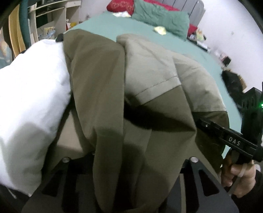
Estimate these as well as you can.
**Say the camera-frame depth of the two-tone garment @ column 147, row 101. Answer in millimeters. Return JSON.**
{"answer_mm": 84}

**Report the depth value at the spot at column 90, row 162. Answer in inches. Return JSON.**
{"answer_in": 2.7}

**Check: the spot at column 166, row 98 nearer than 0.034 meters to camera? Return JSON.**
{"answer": false}

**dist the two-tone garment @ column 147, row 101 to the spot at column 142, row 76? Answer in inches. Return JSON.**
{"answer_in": 0.9}

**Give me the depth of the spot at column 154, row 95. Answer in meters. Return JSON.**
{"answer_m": 0.083}

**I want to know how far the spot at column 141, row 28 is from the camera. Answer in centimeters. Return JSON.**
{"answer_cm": 55.8}

